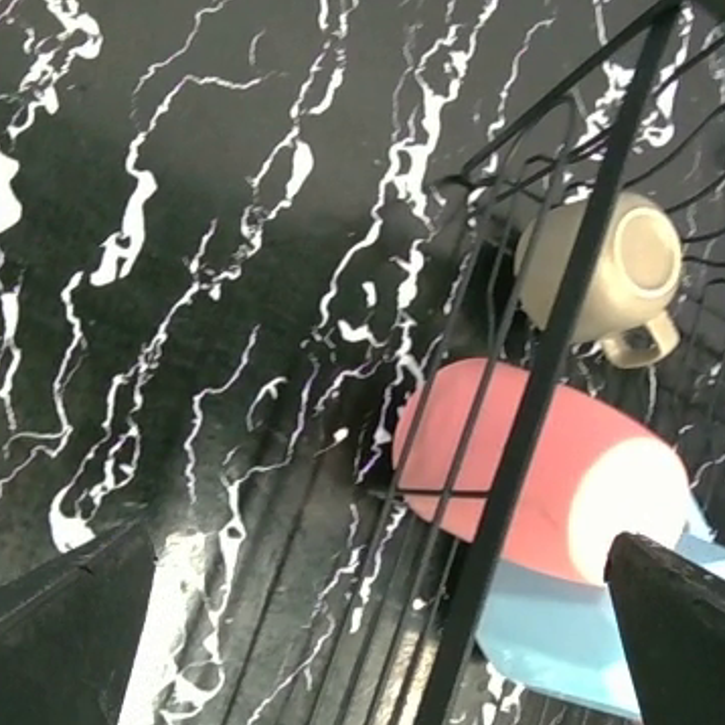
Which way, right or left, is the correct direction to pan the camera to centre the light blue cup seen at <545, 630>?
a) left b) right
b
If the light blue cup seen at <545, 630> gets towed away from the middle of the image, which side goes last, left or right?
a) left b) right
a
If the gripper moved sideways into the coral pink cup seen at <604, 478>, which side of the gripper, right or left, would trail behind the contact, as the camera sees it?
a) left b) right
a
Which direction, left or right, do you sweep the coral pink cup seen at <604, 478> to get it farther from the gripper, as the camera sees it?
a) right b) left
a
